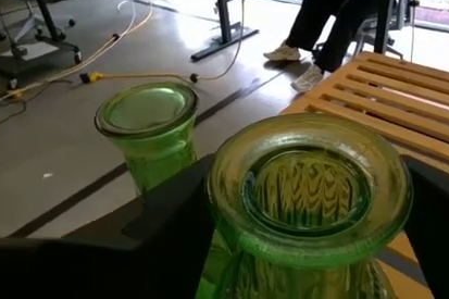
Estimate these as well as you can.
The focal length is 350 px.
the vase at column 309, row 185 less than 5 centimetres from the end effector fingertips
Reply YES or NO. YES
